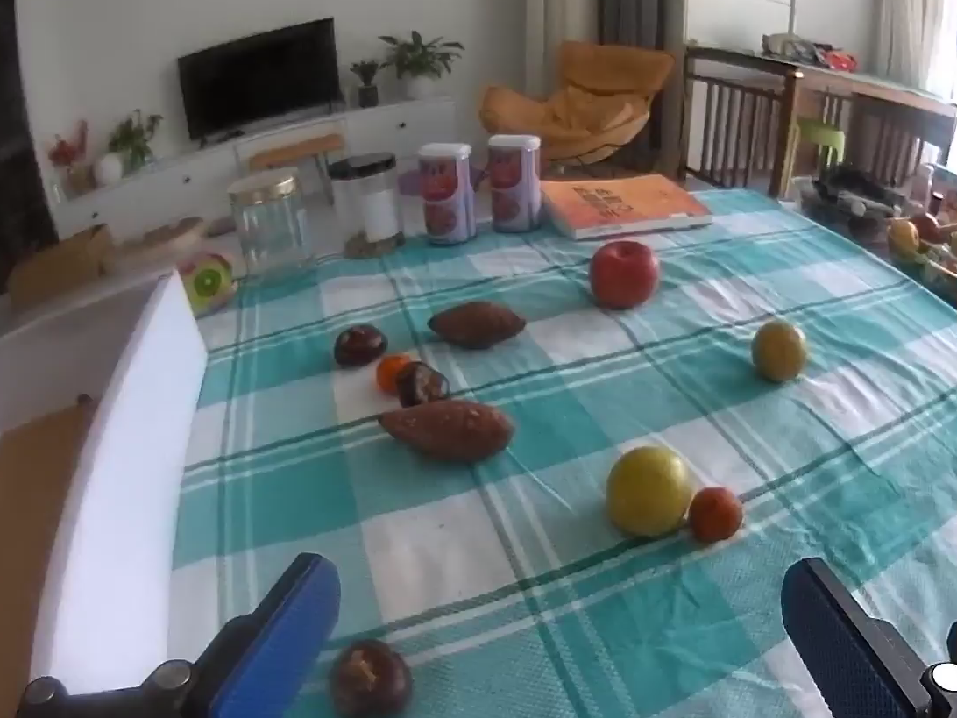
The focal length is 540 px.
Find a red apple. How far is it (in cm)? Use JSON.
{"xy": [624, 274], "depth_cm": 48.3}
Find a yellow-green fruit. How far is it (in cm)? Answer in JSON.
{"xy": [648, 484], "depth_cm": 29.4}
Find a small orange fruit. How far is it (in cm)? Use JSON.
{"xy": [717, 515], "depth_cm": 29.7}
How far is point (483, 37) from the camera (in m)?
2.457
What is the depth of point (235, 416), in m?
0.392
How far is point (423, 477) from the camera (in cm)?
34.7
